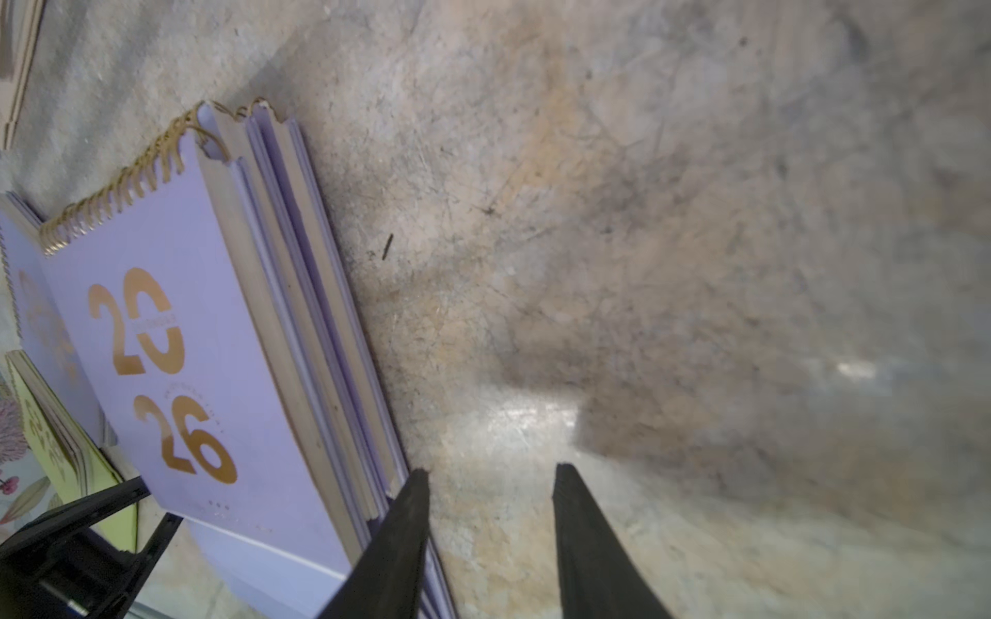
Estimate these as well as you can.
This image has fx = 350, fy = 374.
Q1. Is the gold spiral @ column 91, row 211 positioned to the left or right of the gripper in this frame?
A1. left

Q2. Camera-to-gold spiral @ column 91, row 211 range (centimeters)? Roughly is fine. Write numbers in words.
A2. twelve centimetres

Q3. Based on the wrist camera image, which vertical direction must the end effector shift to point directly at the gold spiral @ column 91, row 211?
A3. up

